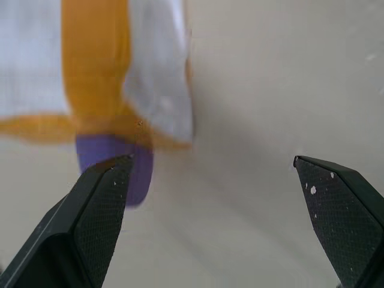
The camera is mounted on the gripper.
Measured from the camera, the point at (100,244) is 7 cm away.
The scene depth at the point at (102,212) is 7 cm.
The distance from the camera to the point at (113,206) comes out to 8 cm.
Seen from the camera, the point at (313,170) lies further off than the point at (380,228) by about 3 cm.
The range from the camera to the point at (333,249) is 8 cm.
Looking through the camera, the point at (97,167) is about 8 cm away.
